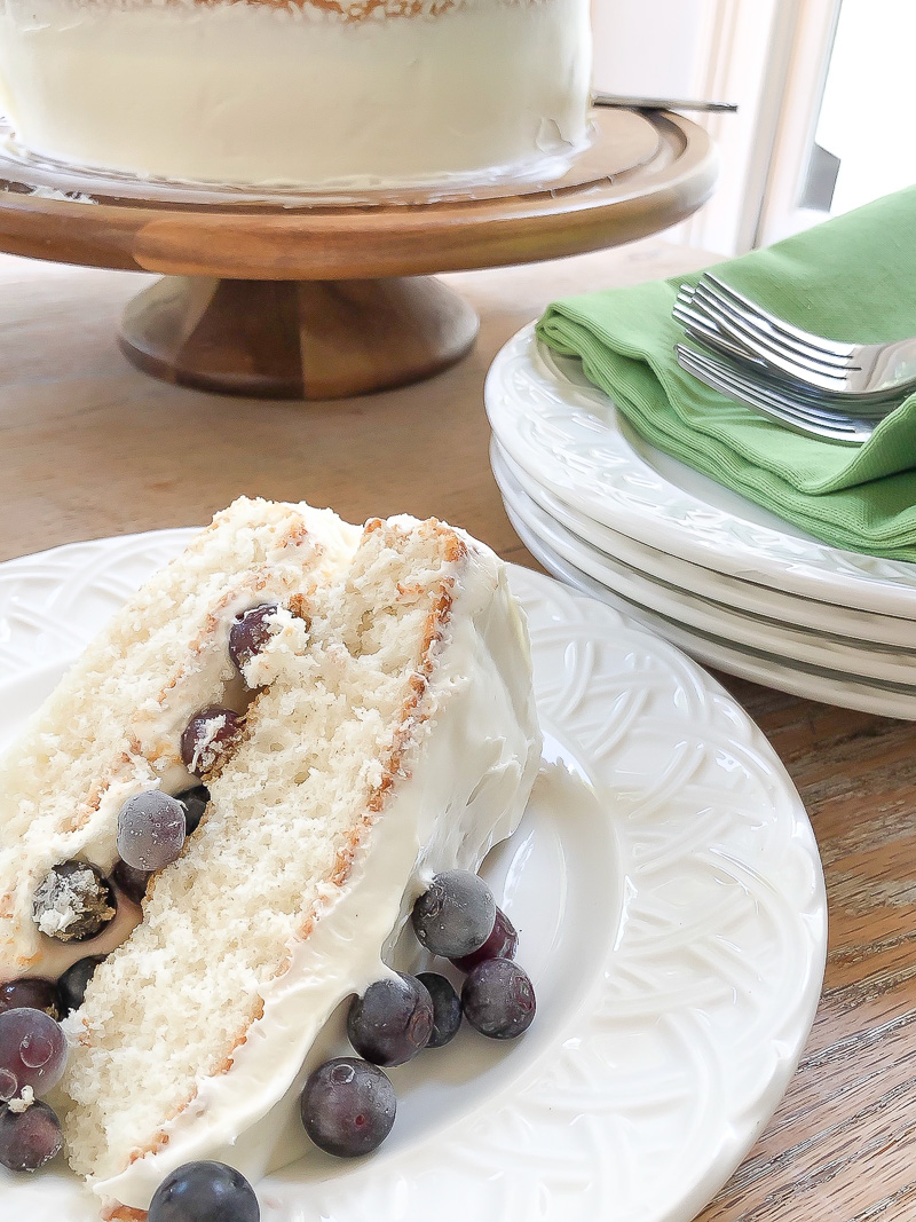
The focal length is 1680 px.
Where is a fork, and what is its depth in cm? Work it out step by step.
Location: (765, 370)
Edges: (672, 312), (882, 417)
Apparent size = √((882 - 672)² + (417 - 312)²) = 235 px
True size ≈ 6.8 cm
Distance from the camera = focal length · true size / apparent size = 1680 · 6.8 / 235 = 48.6 cm
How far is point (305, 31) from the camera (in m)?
0.491
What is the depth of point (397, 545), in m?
0.380
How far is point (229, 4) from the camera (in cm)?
48.9
